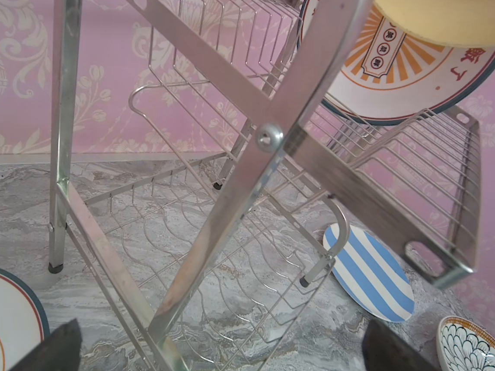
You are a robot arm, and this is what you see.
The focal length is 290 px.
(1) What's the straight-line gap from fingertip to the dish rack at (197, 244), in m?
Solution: about 0.054 m
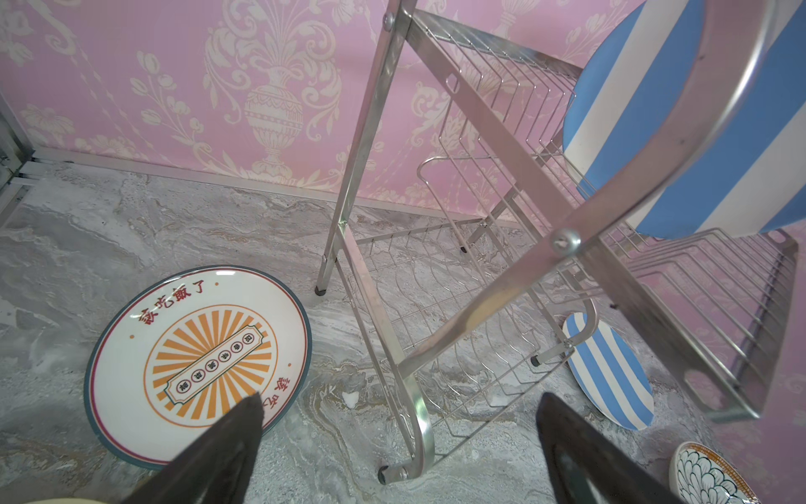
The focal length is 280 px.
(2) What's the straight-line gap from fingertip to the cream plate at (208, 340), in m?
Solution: about 0.319 m
